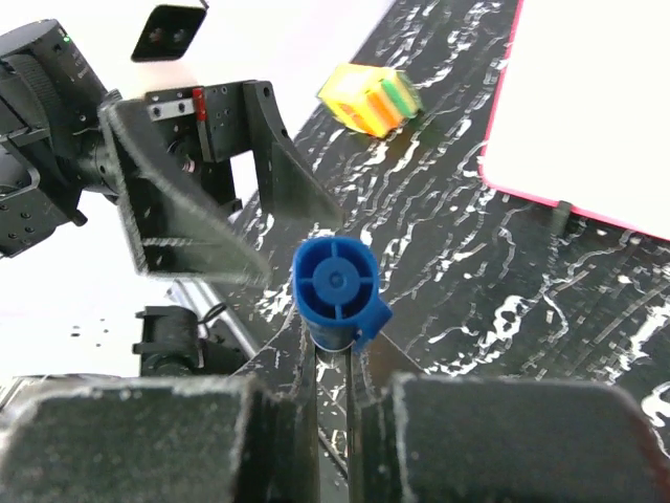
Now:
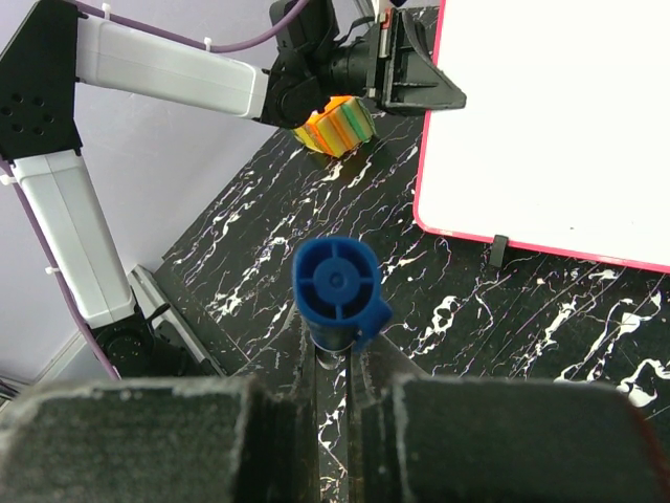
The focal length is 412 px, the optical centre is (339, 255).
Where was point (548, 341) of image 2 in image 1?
[636, 353]
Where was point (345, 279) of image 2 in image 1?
moved
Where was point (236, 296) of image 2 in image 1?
[285, 293]
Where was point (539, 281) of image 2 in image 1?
[623, 279]
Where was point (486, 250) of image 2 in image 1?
[555, 243]
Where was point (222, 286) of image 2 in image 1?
[271, 283]
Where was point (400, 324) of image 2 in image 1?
[458, 328]
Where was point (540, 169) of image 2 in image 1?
[624, 148]
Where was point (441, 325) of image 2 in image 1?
[505, 330]
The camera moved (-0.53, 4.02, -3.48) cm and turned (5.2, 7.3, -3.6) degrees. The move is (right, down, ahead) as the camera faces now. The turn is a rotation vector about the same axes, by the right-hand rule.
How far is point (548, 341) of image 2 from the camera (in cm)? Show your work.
Match in image 1: (636, 353)
Lens distortion: small
With the camera's turn undone = (636, 353) rotated by (-5.2, -7.3, 3.6) degrees = (562, 400)
Shift in y = 400 − 341 = 59 px
Pixels from centre = 400 − 255 = 145 px
Depth = (focal length × move down − pixels from centre × move ahead) ÷ shift = (412 × 4.02 − 145 × (-3.48)) ÷ 59 = (1656.24 − (-504.6)) ÷ 59 = 2160.84 ÷ 59 = 36.6 cm
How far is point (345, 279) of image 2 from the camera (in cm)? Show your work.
Match in image 1: it moved, so can't triangulate
Depth by eye ≈ 7.1 cm
